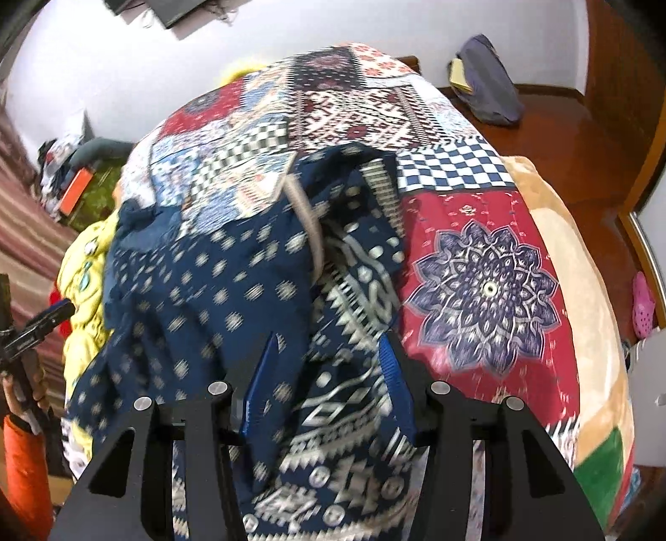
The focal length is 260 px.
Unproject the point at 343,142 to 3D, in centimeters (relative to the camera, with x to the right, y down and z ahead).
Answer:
(1.7, -19.5, 36.1)

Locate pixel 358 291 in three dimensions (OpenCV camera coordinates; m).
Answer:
(0.018, 0.015, 0.183)

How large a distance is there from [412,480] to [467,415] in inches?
3.71

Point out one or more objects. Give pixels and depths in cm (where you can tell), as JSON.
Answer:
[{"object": "grey bag", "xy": [485, 84], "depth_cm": 81.8}, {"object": "patchwork bed cover", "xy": [481, 286], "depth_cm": 16.5}, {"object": "pink shoe", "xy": [644, 303]}]

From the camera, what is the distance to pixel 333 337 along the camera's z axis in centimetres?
16.7

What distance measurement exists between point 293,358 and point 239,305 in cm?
5.5

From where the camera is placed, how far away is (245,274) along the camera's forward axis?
0.187 m

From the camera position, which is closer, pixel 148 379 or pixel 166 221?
pixel 148 379

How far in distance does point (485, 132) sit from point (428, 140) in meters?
1.008

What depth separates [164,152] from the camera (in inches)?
18.26

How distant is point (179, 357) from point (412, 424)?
156 millimetres

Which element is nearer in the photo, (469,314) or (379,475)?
(379,475)

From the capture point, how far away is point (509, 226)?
0.592 feet

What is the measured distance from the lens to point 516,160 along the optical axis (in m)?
0.231

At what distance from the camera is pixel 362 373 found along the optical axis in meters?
0.171

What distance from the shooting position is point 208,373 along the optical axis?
14.7 cm

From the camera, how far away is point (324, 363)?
182 mm

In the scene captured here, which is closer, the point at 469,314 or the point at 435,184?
the point at 469,314
